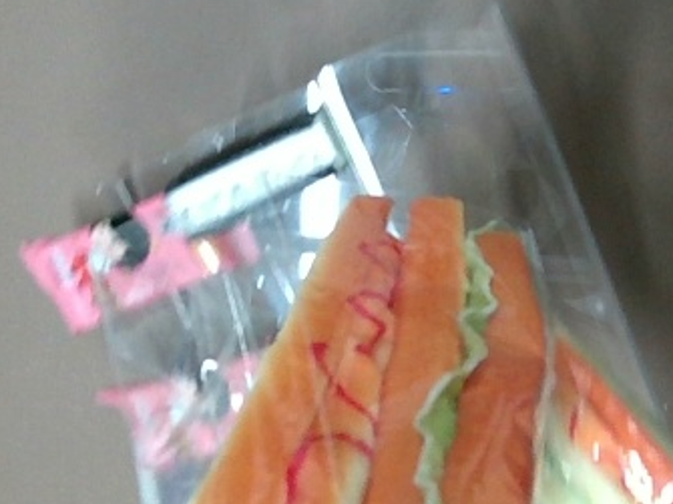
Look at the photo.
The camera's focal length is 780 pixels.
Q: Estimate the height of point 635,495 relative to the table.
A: Its height is 21.2 cm.
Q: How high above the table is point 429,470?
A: It's 35.0 cm up.
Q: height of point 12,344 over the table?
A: Its height is 0.0 cm.
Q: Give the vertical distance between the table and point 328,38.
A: Its height is 0.0 cm.
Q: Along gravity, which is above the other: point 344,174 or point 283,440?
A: It's point 283,440.
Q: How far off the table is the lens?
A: The camera is at 45.3 cm.
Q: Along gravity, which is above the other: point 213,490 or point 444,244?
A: It's point 213,490.
